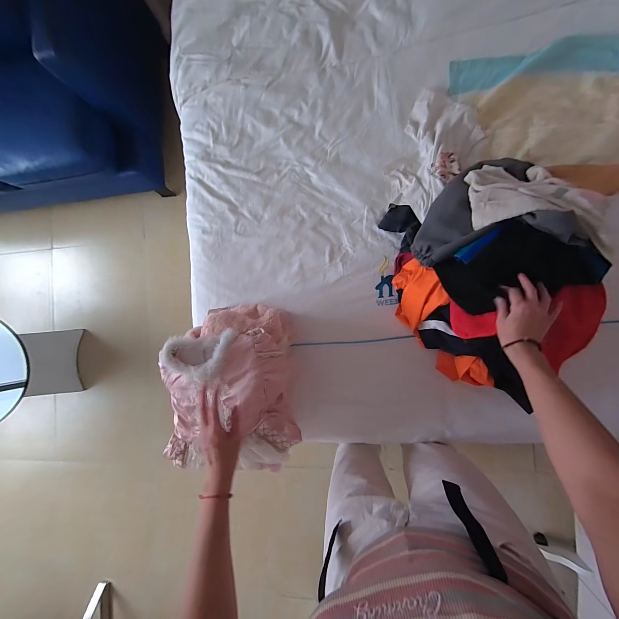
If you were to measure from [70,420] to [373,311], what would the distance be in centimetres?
171.5

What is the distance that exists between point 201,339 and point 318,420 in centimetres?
41.4

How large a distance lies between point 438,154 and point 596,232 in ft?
1.294

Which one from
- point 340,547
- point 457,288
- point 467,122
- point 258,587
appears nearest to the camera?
point 340,547

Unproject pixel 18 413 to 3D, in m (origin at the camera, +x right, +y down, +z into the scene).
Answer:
(-1.362, 0.486, 1.317)

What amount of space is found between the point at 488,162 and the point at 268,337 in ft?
2.263

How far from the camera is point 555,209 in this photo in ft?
1.735

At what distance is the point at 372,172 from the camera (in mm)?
820

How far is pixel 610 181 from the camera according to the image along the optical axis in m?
0.724

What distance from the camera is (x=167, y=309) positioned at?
1.630m

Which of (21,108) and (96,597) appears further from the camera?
(96,597)

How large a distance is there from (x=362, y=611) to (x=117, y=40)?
1.757 meters

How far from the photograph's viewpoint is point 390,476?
125.0 cm

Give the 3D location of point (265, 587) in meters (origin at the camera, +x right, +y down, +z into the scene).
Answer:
(-0.201, 1.273, 1.288)

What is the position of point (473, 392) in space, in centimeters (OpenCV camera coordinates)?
(43.2, 21.7, 74.0)

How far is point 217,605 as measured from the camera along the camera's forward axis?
38.8cm

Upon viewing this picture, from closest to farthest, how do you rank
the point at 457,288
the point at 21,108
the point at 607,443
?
the point at 607,443, the point at 457,288, the point at 21,108

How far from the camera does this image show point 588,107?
72.2 centimetres

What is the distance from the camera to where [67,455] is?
1505 mm

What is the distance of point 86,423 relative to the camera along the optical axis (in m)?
1.539

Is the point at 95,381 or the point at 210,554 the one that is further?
the point at 95,381

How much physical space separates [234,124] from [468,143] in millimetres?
697
